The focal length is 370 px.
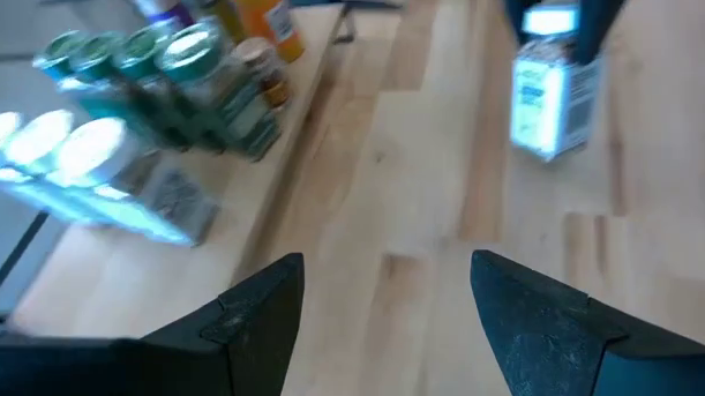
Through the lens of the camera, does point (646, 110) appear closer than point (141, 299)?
No

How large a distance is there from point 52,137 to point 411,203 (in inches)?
10.34

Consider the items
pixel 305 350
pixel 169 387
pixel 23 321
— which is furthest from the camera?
pixel 23 321

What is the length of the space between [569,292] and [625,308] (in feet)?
0.729

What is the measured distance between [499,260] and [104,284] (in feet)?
1.061

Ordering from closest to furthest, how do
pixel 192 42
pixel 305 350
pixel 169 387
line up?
pixel 169 387 < pixel 192 42 < pixel 305 350

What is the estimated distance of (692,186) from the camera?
0.273 meters

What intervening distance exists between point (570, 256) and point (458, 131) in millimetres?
145

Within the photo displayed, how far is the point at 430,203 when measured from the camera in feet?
1.046

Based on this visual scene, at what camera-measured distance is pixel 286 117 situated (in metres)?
0.350

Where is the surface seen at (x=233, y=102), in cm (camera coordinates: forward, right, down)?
(28.0, -8.9, -7.2)

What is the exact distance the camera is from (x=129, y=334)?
274 mm

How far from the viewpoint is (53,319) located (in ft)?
0.978

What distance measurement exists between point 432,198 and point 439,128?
7.6 cm

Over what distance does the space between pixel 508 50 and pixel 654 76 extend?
0.128 meters

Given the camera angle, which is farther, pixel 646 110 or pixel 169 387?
pixel 646 110

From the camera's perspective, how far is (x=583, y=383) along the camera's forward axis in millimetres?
61

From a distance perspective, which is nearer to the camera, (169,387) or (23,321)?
(169,387)

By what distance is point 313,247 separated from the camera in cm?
32.5

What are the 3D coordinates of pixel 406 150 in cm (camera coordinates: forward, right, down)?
(35.3, 5.1, -4.4)

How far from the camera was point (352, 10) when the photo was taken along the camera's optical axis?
0.486 metres

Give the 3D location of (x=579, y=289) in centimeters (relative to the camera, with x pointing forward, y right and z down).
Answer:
(25.7, 15.7, 6.3)

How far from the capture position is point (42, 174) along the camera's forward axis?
0.257 meters
